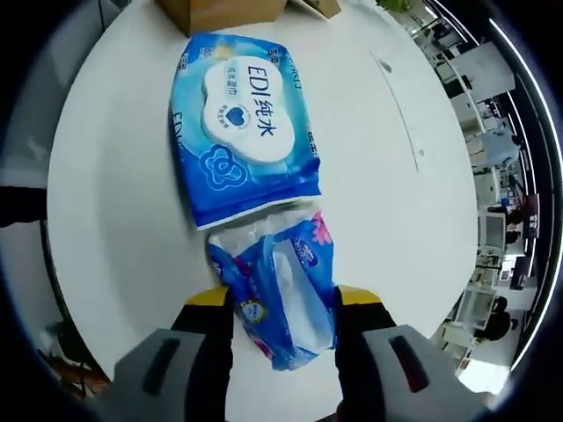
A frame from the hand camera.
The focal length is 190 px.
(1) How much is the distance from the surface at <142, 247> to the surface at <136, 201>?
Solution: 1.7 inches
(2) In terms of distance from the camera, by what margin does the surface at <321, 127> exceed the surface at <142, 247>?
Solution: 2.6 inches, approximately.
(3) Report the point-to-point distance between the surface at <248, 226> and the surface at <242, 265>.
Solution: 1.1 inches
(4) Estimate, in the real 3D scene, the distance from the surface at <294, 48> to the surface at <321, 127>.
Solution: They're about 5.6 inches apart.
